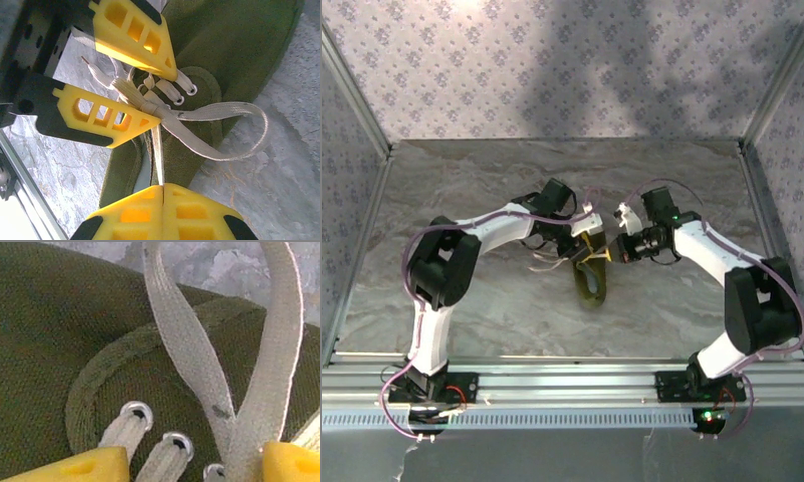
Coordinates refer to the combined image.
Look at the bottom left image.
is pixel (9,294) behind pixel (293,475) depth-wise
Answer: yes
What's the as-the-crow-flies distance from pixel (192,420) to pixel (80,398) (millimetres)? Digits only.
Answer: 26
Where along the depth axis is pixel (16,344), counting from the camera (millimetres)? Digits only.
Answer: 105
Estimate how far from the lens pixel (13,433) is. Answer in millimetres. Digits only.
Answer: 102
camera to pixel (80,398) distance pls
Answer in millimetres. Digits only.
Answer: 104
Let me check the distance from pixel (81,263) to pixel (293,475). Answer in millimetres. Digits only.
Answer: 71
So how far away from us is pixel (81,263) in this picture (millimetres)? Digits only.
Answer: 113
Quick one: depth of pixel (192,420) (millimetres)? Digits only.
Answer: 105
